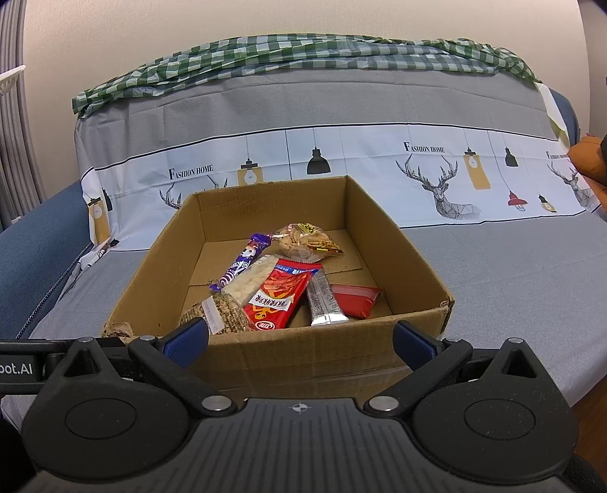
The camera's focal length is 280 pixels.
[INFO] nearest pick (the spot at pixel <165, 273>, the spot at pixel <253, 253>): spot at pixel <165, 273>
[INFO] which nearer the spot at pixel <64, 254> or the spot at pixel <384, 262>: spot at pixel <384, 262>
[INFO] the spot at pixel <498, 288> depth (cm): 37.7
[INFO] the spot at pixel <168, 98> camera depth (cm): 59.9
